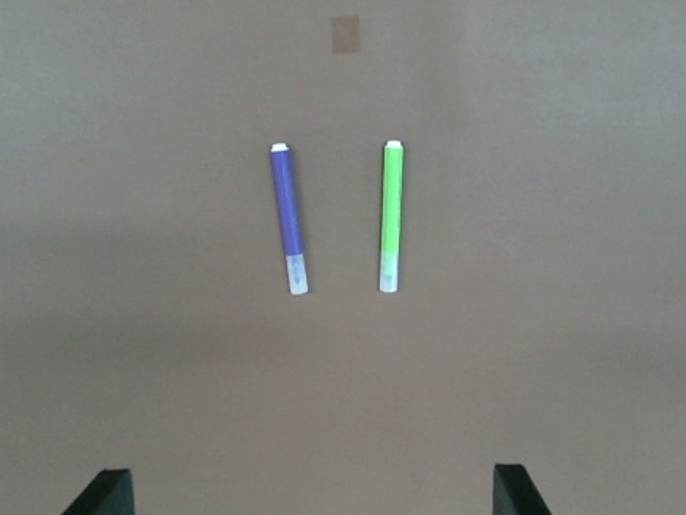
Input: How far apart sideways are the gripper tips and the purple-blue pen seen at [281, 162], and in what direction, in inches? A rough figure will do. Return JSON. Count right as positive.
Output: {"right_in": -2}
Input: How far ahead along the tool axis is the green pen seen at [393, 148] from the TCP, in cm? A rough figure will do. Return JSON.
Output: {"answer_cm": 37}
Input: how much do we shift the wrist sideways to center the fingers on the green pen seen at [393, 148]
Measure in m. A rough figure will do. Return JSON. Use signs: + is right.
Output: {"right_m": 0.04}
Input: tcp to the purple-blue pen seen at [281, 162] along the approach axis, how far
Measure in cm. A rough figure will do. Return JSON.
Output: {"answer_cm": 37}
